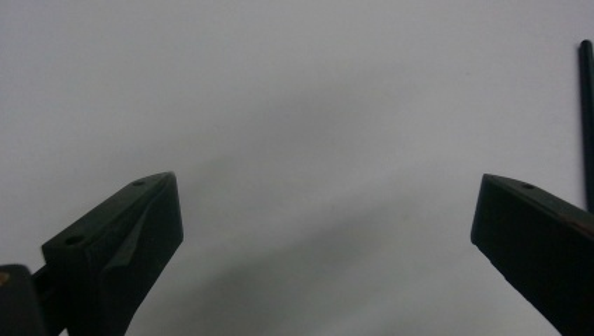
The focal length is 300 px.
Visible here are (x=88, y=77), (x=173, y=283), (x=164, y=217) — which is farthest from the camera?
(x=88, y=77)

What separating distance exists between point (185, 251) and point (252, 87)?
8.1 cm

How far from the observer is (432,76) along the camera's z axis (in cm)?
15.9

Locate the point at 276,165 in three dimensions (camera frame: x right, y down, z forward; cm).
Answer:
(-0.9, -0.1, 13.7)

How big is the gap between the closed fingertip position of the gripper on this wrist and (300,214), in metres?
0.025

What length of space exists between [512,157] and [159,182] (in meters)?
0.159

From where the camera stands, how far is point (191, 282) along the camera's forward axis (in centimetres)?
11.9

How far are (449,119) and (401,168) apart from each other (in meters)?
0.039

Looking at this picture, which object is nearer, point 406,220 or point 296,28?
point 406,220

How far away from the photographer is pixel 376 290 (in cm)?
12.5

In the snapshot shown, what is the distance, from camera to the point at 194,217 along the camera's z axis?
12.6cm

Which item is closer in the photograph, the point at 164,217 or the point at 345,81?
the point at 164,217

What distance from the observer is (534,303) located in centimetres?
7.4

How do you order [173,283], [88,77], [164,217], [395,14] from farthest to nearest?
[395,14] → [88,77] → [173,283] → [164,217]

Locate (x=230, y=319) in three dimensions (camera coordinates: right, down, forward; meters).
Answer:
(-0.025, 0.059, 0.116)

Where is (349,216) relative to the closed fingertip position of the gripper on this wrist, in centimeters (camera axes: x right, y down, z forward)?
(1.3, 1.5, 2.0)

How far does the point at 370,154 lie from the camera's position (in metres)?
0.143

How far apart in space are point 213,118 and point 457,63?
0.132 meters

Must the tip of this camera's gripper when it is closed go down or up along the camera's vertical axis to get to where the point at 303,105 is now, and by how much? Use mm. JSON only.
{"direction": "up", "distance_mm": 37}

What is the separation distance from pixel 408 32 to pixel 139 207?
0.528 ft

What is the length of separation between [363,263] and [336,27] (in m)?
0.122

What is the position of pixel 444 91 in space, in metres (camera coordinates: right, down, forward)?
(0.077, -0.040, 0.157)

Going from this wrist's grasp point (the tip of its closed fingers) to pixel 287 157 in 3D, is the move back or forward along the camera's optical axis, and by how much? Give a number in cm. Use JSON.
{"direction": "forward", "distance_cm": 2.6}

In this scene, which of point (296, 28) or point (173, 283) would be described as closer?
point (173, 283)

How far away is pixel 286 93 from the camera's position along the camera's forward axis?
0.148 meters

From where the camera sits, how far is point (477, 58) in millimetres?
165

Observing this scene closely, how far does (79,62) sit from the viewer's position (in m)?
0.143
